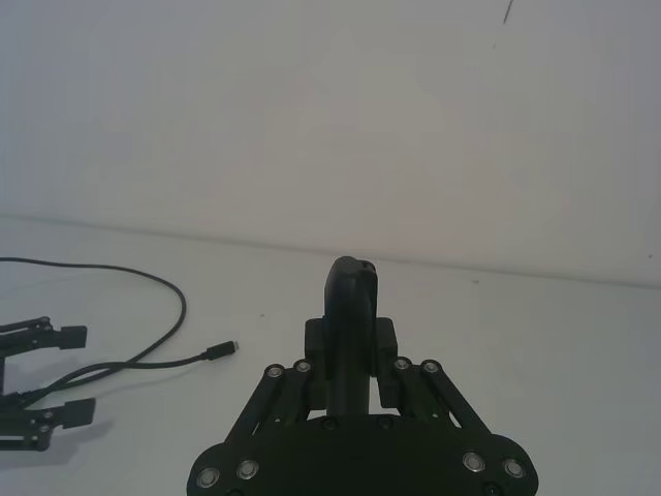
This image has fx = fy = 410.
Depth ordering question: point <490, 48> in front of point <644, 234> relative to the camera?
Yes.
What is the depth separation between point <453, 363> and point <212, 97>, the farther of the two in centimetres? No need to be exact. Say it as you would aloud.
Fifteen centimetres.
how far away is point <212, 97> from point <185, 461>
(in centimetres) No need to be exact. Say it as you would aloud.
Forty-two centimetres.
Is point <578, 202> less than 20 centimetres away from where the picture was taken?
No.
